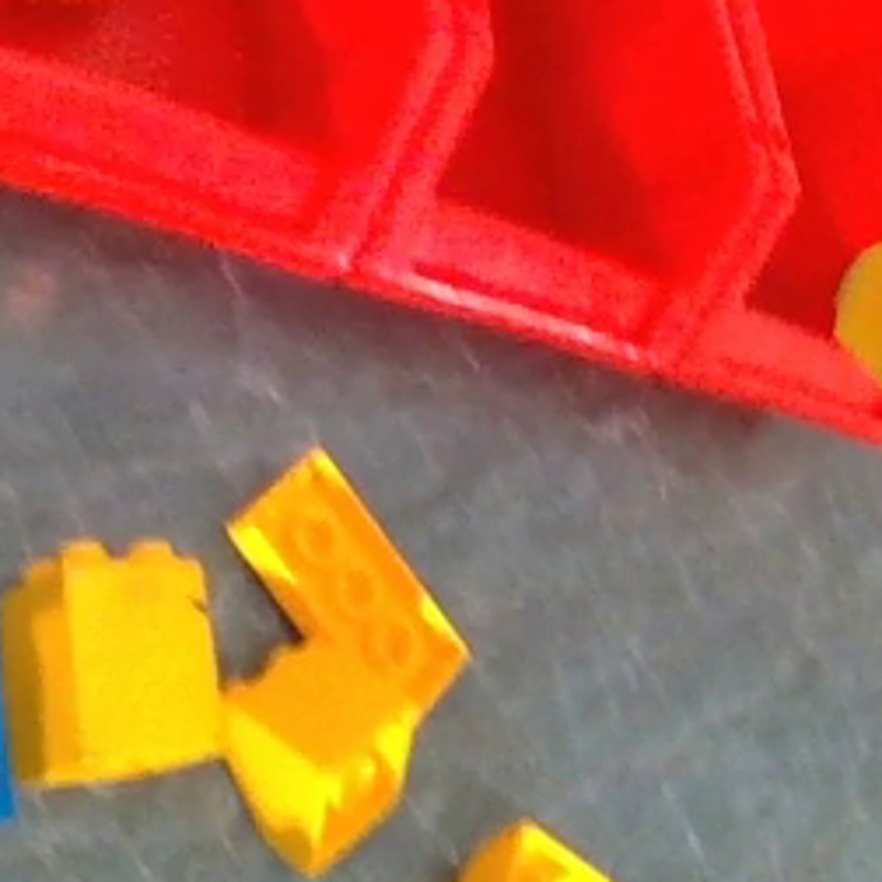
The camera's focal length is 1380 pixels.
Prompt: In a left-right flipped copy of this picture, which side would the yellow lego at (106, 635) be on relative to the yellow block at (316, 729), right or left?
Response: right

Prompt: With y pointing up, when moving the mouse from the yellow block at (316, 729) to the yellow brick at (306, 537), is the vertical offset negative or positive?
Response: positive

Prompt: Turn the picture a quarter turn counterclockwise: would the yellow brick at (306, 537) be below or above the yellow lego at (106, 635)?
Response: above

